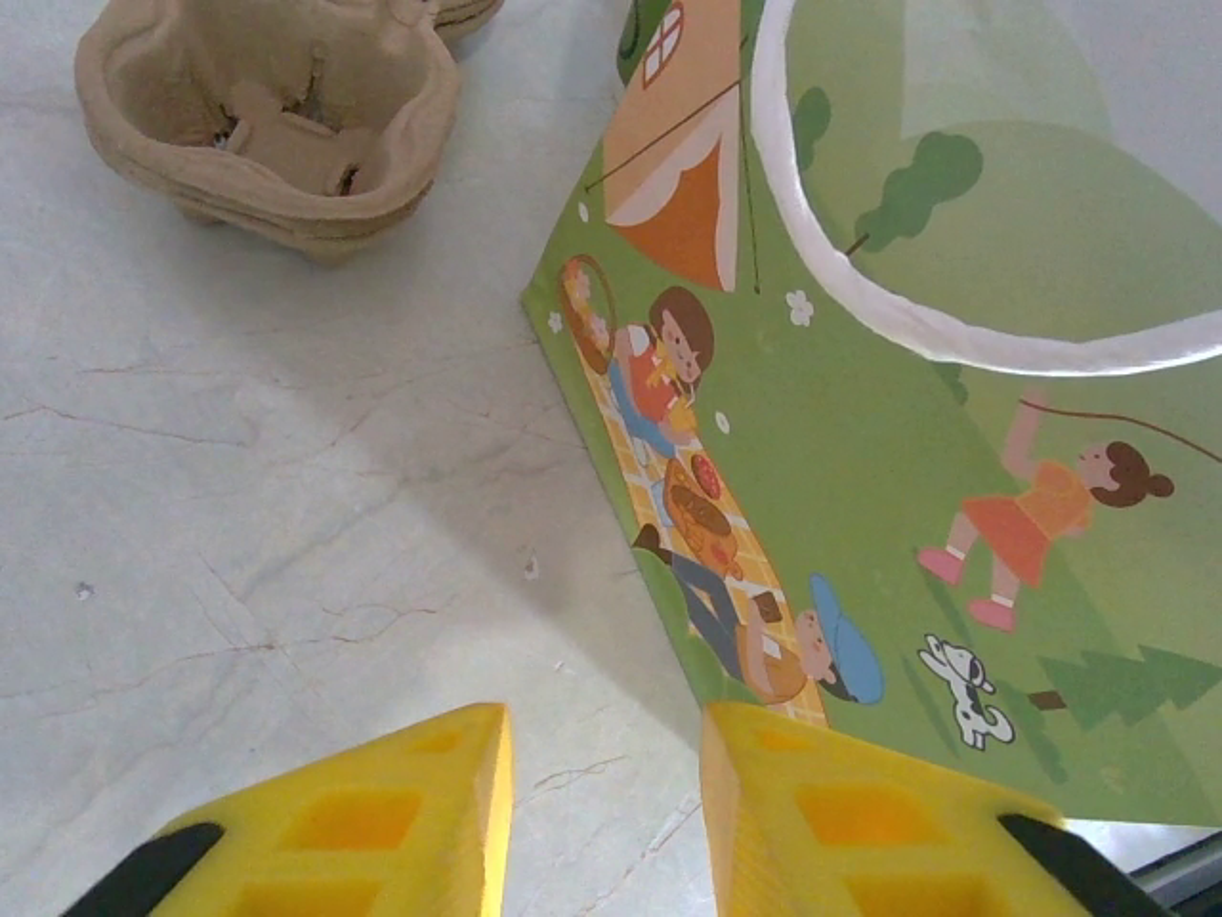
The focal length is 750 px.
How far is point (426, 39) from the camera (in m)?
0.267
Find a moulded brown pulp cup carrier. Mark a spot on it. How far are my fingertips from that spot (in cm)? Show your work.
Where the fingertips would meet: pixel (606, 744), depth ≈ 9.3 cm
Moulded brown pulp cup carrier: pixel (294, 123), depth ≈ 28.1 cm
Forward = object depth − fingertip depth = 28.1 − 9.3 = 18.8 cm
Right of the fingertips ≈ -11.6 cm
Down from the fingertips ≈ -16.3 cm
Total distance = √(forward² + right² + down²) = √(18.8² + (-11.6)² + (-16.3)²) = 27.5 cm
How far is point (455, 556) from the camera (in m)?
0.261
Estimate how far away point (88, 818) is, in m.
0.201
